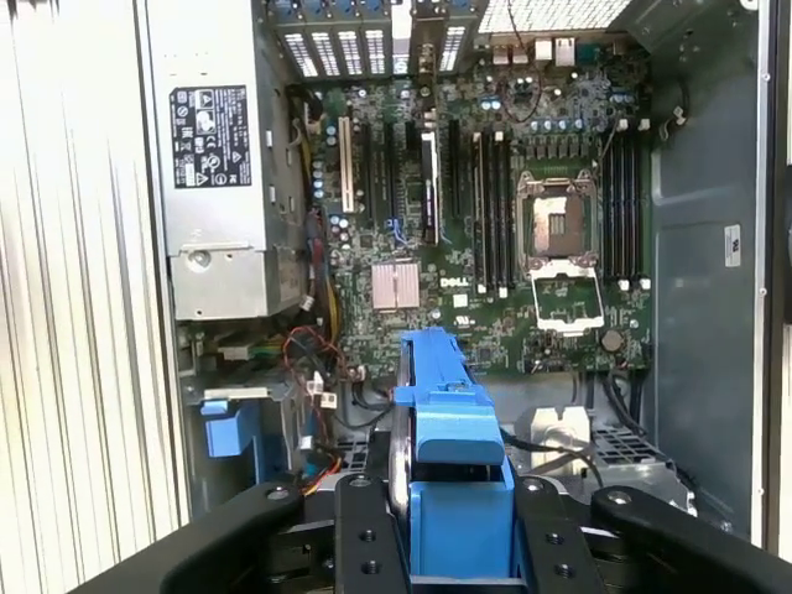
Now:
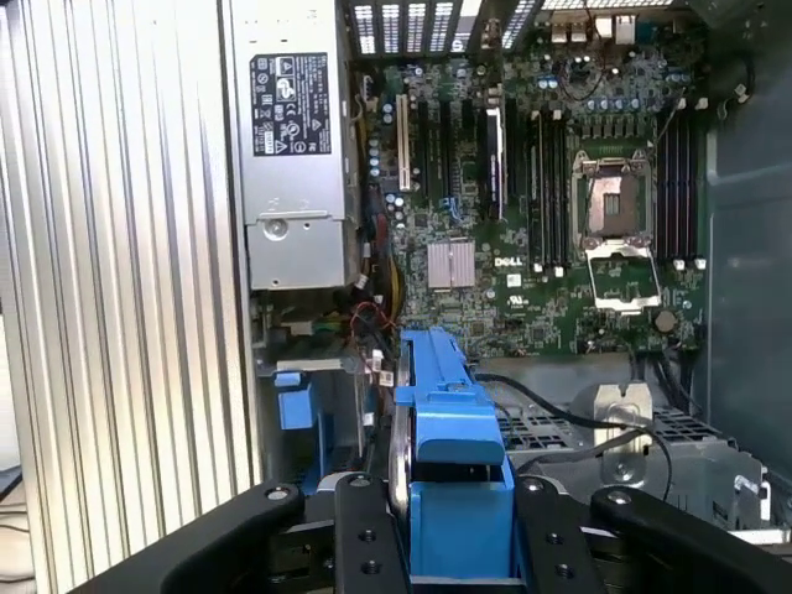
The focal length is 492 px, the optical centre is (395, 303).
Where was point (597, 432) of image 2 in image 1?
[534, 455]
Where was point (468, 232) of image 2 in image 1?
[413, 252]
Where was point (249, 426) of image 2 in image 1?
[175, 454]
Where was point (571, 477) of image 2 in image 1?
hidden
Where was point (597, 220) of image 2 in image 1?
[542, 241]
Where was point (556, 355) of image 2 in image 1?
[503, 375]
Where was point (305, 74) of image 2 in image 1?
[224, 107]
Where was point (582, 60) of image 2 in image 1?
[524, 81]
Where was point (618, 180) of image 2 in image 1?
[563, 200]
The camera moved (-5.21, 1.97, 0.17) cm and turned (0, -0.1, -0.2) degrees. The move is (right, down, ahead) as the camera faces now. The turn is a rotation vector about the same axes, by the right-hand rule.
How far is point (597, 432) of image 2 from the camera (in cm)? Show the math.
In image 1: (534, 455)
Lens distortion: small
Corrected for the turn = (534, 455) rotated by (0, 0.1, 0.2) degrees = (534, 456)
Parallax in x = 534 − 597 = -63 px
Pixels from centre = 534 − 395 = 139 px
Depth = (focal length × move right − pixels from centre × move ahead) / parallax = (492 × (-5.21) − 139 × 0.17) / (-63) = (-2563.32 − 23.63) / (-63) = -2586.95 / (-63) = 41.1 cm
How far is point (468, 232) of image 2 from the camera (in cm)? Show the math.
In image 1: (413, 252)
Lens distortion: small
Corrected for the turn = (413, 252) rotated by (0, 0.1, 0.2) degrees = (414, 252)
Parallax in x = 414 − 468 = -54 px
Pixels from centre = 414 − 395 = 19 px
Depth = (focal length × move right − pixels from centre × move ahead) / parallax = (492 × (-5.21) − 19 × 0.17) / (-54) = (-2563.32 − 3.23) / (-54) = -2566.55 / (-54) = 47.5 cm
